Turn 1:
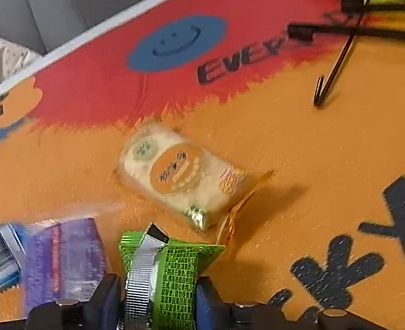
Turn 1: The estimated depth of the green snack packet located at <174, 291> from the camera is 128 mm.
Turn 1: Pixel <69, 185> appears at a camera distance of 276 mm.
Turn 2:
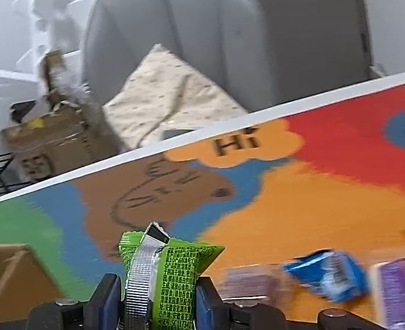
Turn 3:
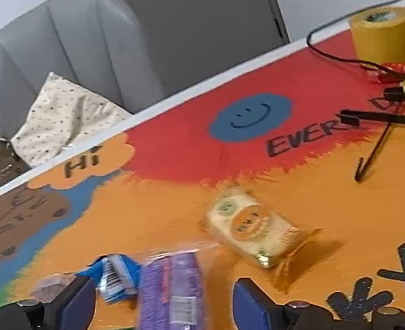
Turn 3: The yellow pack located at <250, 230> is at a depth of 288 mm.
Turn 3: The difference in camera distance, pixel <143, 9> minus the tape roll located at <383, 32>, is 1439 mm.
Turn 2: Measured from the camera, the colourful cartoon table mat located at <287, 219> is 364 mm away.
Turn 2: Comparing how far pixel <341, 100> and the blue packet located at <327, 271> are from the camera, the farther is pixel <341, 100>.
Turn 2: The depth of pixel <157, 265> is 130 mm.
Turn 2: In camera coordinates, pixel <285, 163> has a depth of 434 mm.
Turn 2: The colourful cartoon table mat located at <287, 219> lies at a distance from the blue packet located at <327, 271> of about 96 mm.
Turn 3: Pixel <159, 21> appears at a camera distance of 1893 mm.
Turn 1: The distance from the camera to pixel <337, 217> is 194 mm.
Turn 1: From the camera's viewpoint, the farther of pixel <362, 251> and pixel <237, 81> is pixel <237, 81>.
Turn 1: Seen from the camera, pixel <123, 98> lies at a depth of 330 mm.
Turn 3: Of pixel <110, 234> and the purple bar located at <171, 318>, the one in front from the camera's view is the purple bar located at <171, 318>.
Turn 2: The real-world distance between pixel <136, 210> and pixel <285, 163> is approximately 167 mm.
